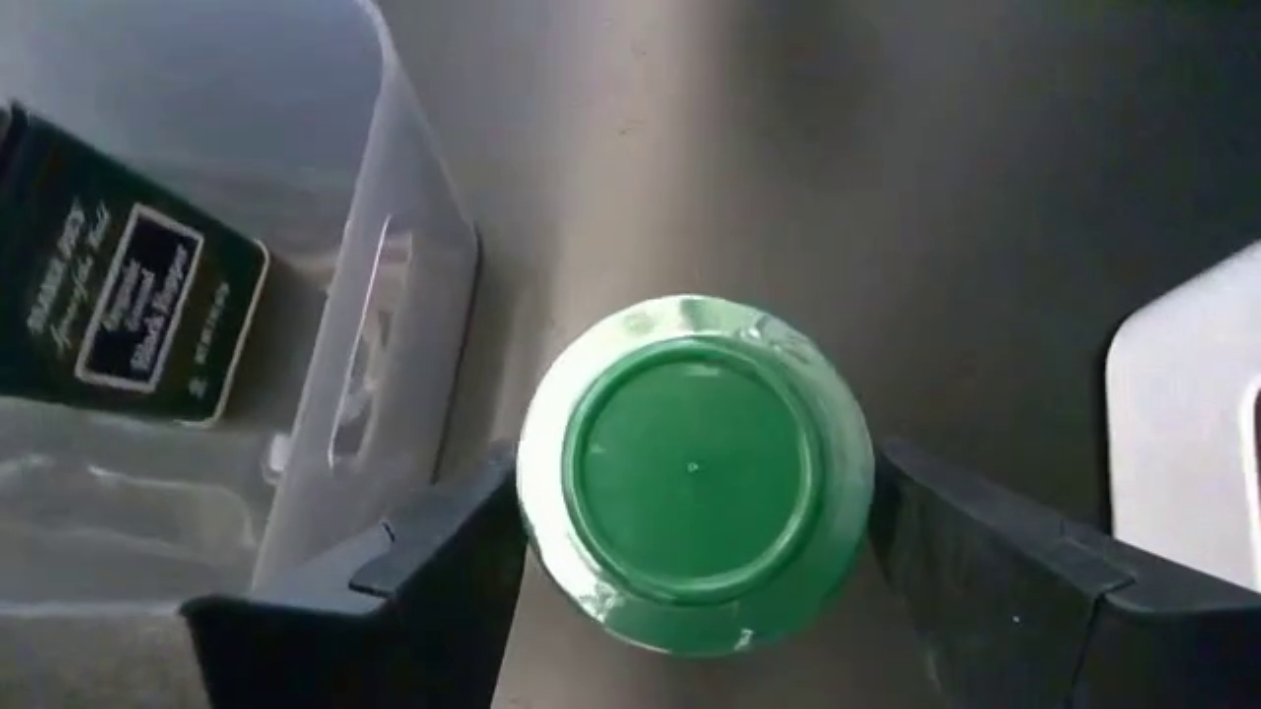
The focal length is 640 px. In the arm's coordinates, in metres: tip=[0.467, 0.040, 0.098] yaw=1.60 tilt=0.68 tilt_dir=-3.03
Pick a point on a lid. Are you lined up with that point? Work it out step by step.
Lid: at (536, 516)
Going straight down, the gripper lands at: (695, 471)
Offset right in the image ≈ -0.021 m
Offset up in the image ≈ -0.010 m
Image right, in the arm's axes = (cos(yaw), sin(yaw)) = (cos(1.60), sin(1.60)) = (-0.029, 1.000)
Image up, in the arm's axes = (-sin(yaw), cos(yaw)) = (-1.000, -0.029)
Move = offset right × image right + offset up × image up = -0.021 × (-0.029, 1.000) + (-0.010) × (-1.000, -0.029) = (0.011, -0.021) m
Goal = tip + move = (0.467, 0.040) + (0.011, -0.021) = (0.478, 0.019) m
Length of the move = √(0.011² + (-0.021)²) = 0.024 m
Lined up (within 0.02 m)? 0.024 ≥ 0.02, so no
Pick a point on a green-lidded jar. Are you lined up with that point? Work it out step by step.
Green-lidded jar: at (688, 463)
Going straight down, the gripper lands at: (695, 471)
Offset right in the image ≈ -0.001 m
Offset up in the image ≈ -0.004 m
Image right, in the arm's axes = (cos(yaw), sin(yaw)) = (cos(1.60), sin(1.60)) = (-0.029, 1.000)
Image up, in the arm's axes = (-sin(yaw), cos(yaw)) = (-1.000, -0.029)
Move = offset right × image right + offset up × image up = -0.001 × (-0.029, 1.000) + (-0.004) × (-1.000, -0.029) = (0.004, -0.001) m
Goal = tip + move = (0.467, 0.040) + (0.004, -0.001) = (0.471, 0.039) m
Length of the move = √(0.004² + (-0.001)²) = 0.004 m
Lined up (within 0.02 m)? 0.004 < 0.02, so yes
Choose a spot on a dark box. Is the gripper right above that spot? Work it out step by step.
Dark box: at (119, 296)
Going straight down, the gripper lands at: (695, 471)
Offset right in the image ≈ -0.134 m
Offset up in the image ≈ 0.045 m
Image right, in the arm's axes = (cos(yaw), sin(yaw)) = (cos(1.60), sin(1.60)) = (-0.029, 1.000)
Image up, in the arm's axes = (-sin(yaw), cos(yaw)) = (-1.000, -0.029)
Move = offset right × image right + offset up × image up = -0.134 × (-0.029, 1.000) + 0.045 × (-1.000, -0.029) = (-0.041, -0.135) m
Goal = tip + move = (0.467, 0.040) + (-0.041, -0.135) = (0.426, -0.095) m
Length of the move = √((-0.041)² + (-0.135)²) = 0.141 m
Lined up (within 0.02 m)? 0.141 ≥ 0.02, so no
